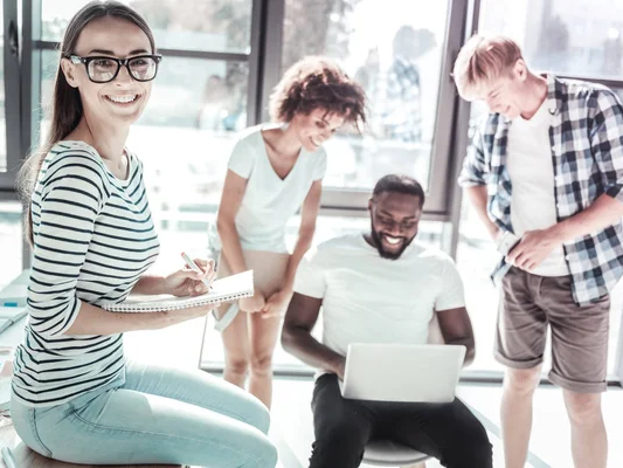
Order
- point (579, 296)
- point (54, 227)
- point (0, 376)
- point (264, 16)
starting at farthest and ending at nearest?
point (264, 16)
point (579, 296)
point (0, 376)
point (54, 227)

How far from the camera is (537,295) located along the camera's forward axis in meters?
2.42

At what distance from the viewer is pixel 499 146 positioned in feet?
8.02

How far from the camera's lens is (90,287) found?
1.39m

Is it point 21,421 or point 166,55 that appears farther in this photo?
point 166,55

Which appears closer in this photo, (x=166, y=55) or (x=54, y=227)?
(x=54, y=227)

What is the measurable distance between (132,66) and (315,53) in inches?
75.4

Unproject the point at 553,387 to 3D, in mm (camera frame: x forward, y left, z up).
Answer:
(3628, -1187, -754)

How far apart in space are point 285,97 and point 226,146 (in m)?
0.92

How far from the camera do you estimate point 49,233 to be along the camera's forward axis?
1263mm

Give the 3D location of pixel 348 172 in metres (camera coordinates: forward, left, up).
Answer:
(3.47, -0.18, 0.29)

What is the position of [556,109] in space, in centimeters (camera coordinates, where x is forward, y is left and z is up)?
(233, -77, 39)

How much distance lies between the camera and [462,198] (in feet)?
11.3

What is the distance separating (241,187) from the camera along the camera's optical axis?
2.51m

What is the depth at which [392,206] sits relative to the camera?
2.30 metres

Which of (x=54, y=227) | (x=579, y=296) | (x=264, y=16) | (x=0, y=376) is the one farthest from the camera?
(x=264, y=16)

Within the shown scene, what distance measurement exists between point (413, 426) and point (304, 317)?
489 millimetres

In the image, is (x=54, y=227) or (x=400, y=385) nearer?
(x=54, y=227)

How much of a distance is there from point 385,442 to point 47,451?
97 cm

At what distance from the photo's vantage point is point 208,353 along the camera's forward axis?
360cm

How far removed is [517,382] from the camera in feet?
8.35

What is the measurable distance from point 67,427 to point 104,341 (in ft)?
0.60

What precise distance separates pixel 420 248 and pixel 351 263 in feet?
0.79
